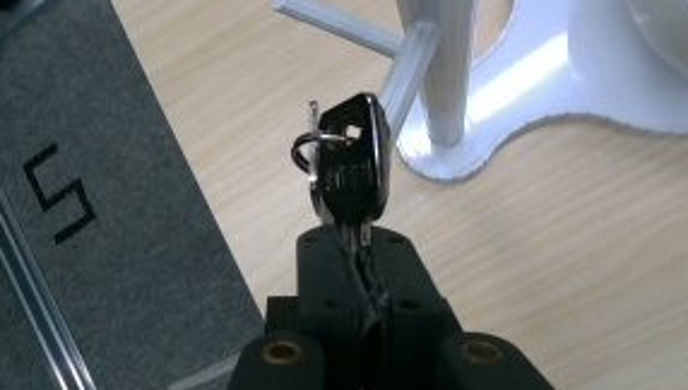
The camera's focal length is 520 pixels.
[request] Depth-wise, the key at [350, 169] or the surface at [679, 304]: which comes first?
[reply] key at [350, 169]
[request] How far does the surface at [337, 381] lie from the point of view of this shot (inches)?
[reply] 3
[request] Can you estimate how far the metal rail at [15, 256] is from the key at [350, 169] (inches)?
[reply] 48
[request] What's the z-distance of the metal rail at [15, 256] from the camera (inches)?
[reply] 42
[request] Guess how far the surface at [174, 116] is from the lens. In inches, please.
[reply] 14
